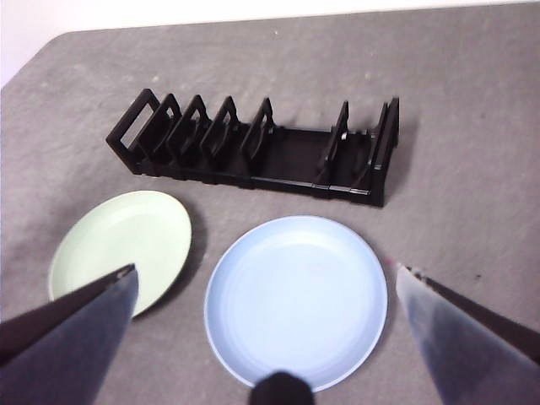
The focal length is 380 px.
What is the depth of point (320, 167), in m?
0.514
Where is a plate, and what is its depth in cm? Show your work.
Position in the image: (295, 303)
Edge pixels: (206, 295), (386, 309)
Apparent size = √((386 - 206)² + (309 - 295)²) = 181 px
Real size ≈ 19.9 cm
Distance = focal length · real size / apparent size = 380 · 19.9 / 181 = 41.8 cm
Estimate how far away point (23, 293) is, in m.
0.529
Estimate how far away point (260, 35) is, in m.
0.766
